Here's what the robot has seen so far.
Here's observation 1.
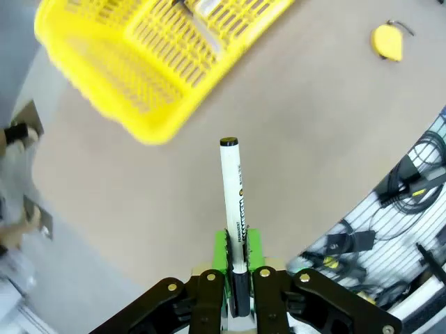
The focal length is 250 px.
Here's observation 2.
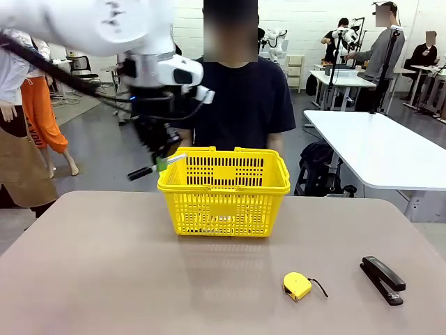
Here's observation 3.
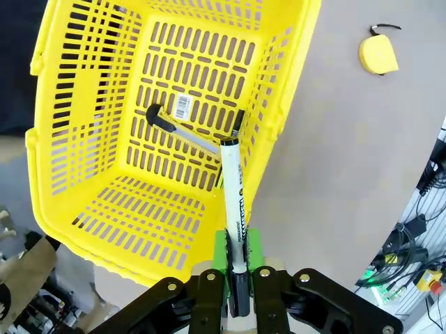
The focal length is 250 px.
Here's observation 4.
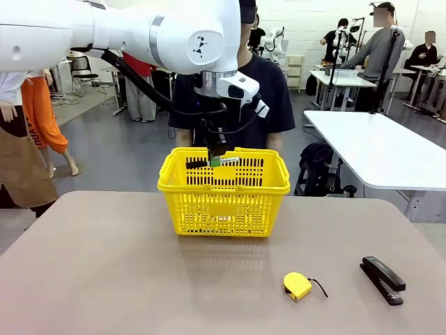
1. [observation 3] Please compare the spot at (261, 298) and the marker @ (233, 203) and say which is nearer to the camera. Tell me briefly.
The spot at (261, 298) is nearer.
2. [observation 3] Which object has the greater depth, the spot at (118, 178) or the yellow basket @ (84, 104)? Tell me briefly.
It would be the spot at (118, 178).
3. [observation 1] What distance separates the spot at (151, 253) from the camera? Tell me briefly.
It's roughly 53.9 cm from the lens.
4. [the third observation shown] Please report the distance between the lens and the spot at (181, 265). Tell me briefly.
About 29.8 cm.
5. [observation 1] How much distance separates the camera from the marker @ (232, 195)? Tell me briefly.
Roughly 12.9 cm.
